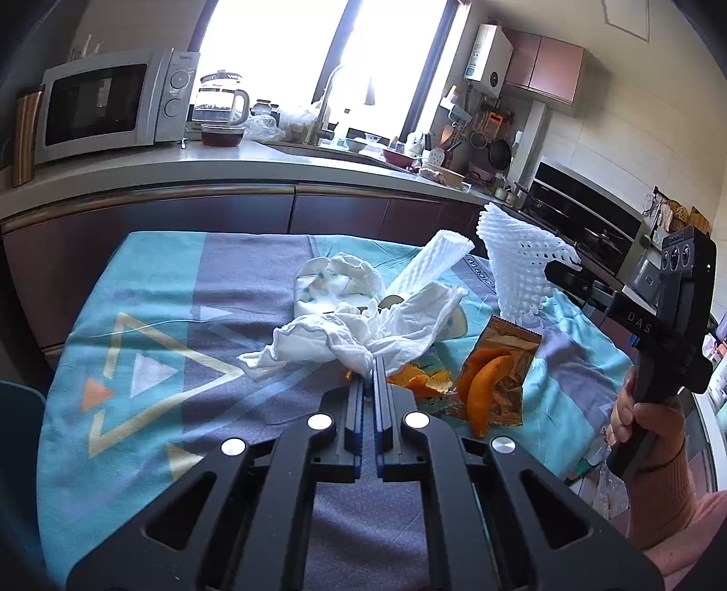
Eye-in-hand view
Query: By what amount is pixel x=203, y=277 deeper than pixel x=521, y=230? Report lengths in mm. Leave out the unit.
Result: 66
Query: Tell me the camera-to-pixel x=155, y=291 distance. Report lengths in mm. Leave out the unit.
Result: 234
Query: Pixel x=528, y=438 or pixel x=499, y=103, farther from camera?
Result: pixel x=499, y=103
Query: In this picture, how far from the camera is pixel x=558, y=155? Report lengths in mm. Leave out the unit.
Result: 1532
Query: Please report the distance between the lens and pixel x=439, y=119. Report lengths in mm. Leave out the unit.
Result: 1489
